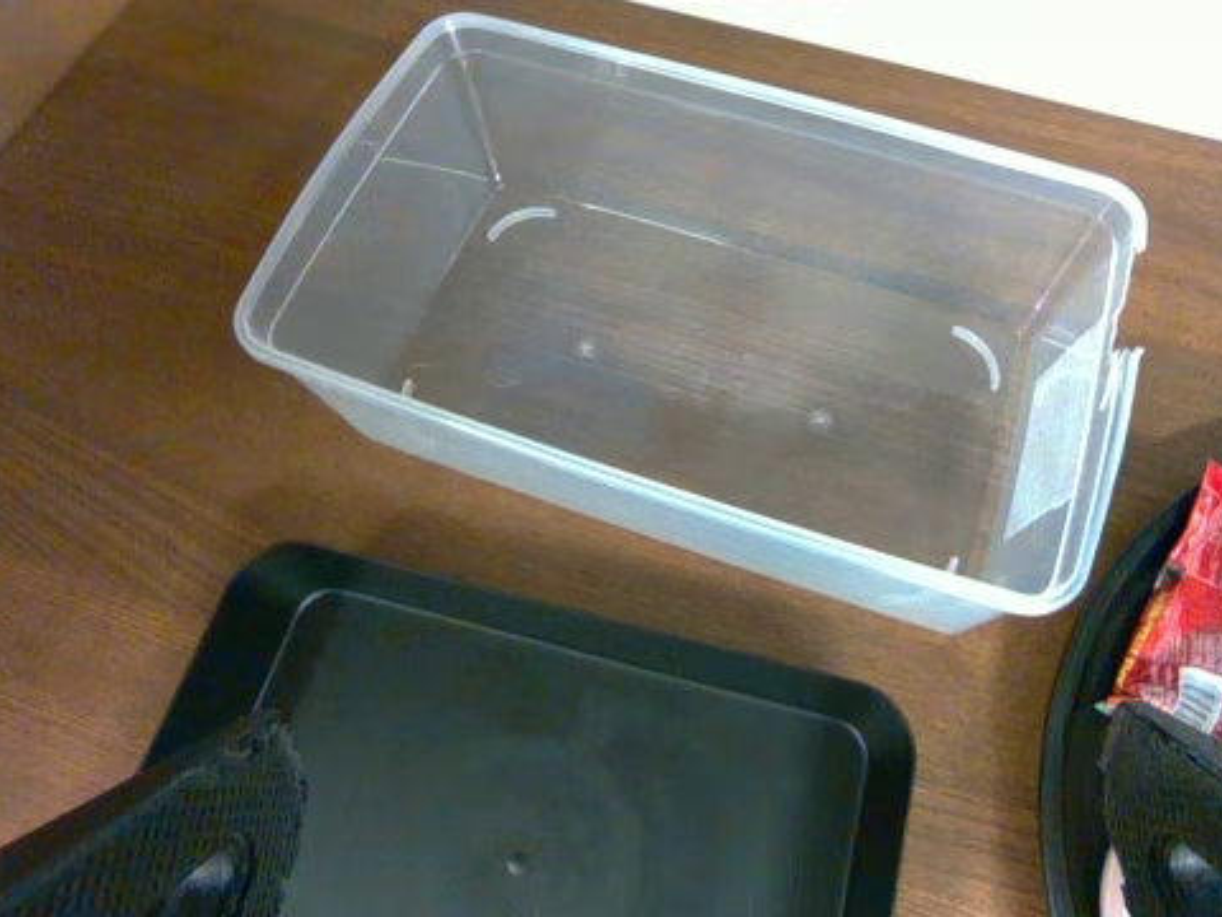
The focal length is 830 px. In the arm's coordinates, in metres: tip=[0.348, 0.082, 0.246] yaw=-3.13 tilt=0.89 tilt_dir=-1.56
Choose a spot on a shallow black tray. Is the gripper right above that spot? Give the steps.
Shallow black tray: at (571, 765)
Spot straight below the gripper: (704, 815)
Gap right in the picture: about -0.053 m
Gap up in the picture: about 0.019 m
Picture right, in the arm's axes = (cos(yaw), sin(yaw)) = (cos(-3.13), sin(-3.13)) = (-1.000, -0.012)
Picture up, in the arm's axes = (-sin(yaw), cos(yaw)) = (0.012, -1.000)
Move = gap right * picture right + gap up * picture up = -0.053 * (-1.000, -0.012) + 0.019 * (0.012, -1.000) = (0.053, -0.018) m
Goal = tip + move = (0.348, 0.082) + (0.053, -0.018) = (0.401, 0.064) m
Distance to move = sqrt(0.053^2 + (-0.018)^2) = 0.056 m
Lined up (within 0.02 m)? 0.056 >= 0.02, so no
